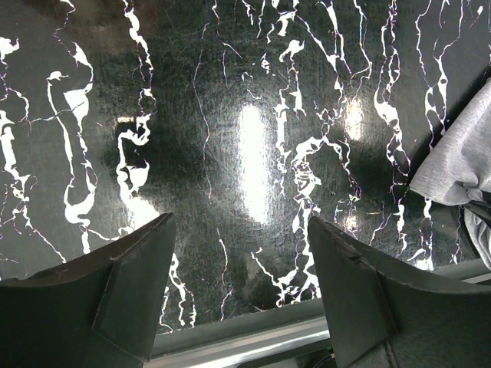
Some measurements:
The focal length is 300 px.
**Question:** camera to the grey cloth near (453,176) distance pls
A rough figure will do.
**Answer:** About 11 inches

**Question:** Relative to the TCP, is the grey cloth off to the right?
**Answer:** Yes

